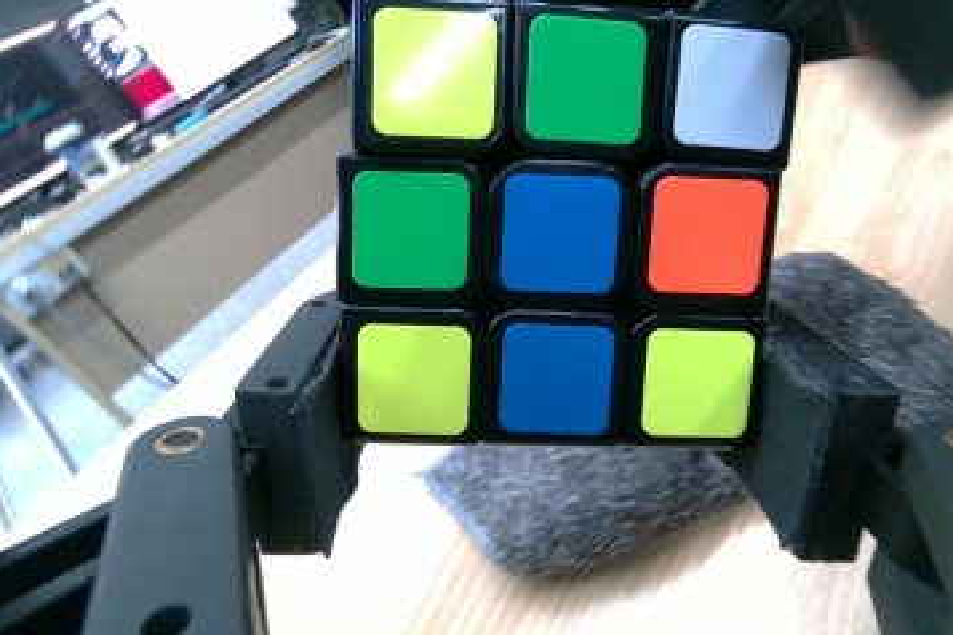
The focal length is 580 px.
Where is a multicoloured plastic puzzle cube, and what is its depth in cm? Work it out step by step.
Pixel: (559, 172)
Endpoints: (341, 217), (773, 230)
Span in pixels = √((773 − 341)² + (230 − 217)²) = 432 px
Real span ≈ 6.3 cm
Depth = focal length × real span ÷ span in pixels = 580 × 6.3 ÷ 432 = 8.5 cm
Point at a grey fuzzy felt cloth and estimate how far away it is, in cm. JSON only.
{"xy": [559, 508], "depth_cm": 19.8}
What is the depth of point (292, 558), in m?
0.273
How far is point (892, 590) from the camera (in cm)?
6.8
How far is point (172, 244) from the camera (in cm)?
148.5
